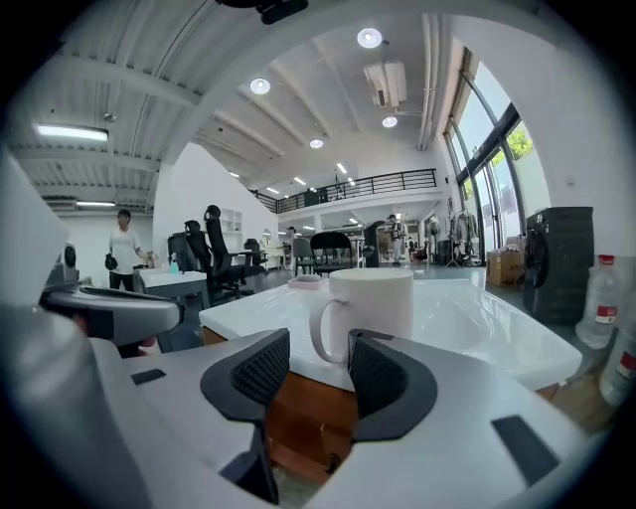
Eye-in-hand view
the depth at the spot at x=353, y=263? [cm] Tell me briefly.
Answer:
In this image, the depth of the spot at x=353, y=263 is roughly 153.3 cm.
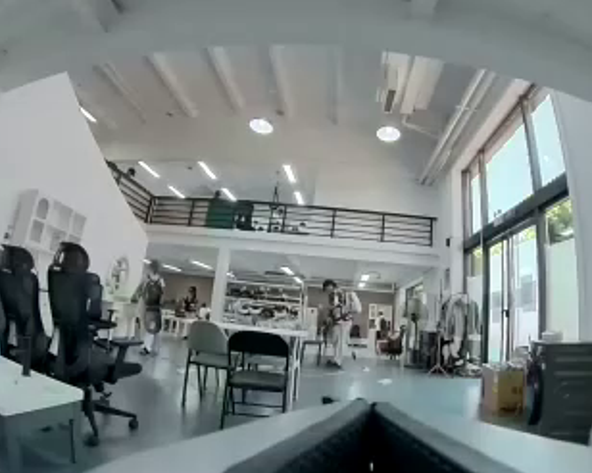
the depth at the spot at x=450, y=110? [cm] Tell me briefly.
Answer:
In this image, the depth of the spot at x=450, y=110 is roughly 506.0 cm.
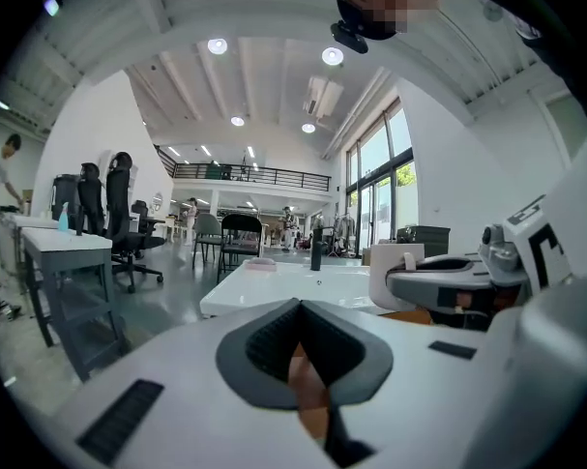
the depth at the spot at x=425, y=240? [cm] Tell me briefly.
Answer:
In this image, the depth of the spot at x=425, y=240 is roughly 127.3 cm.
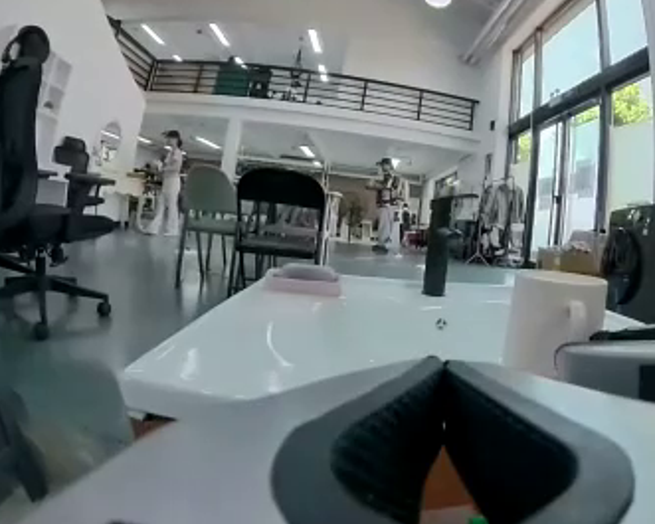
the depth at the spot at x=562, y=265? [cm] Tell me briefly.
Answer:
In this image, the depth of the spot at x=562, y=265 is roughly 200.5 cm.
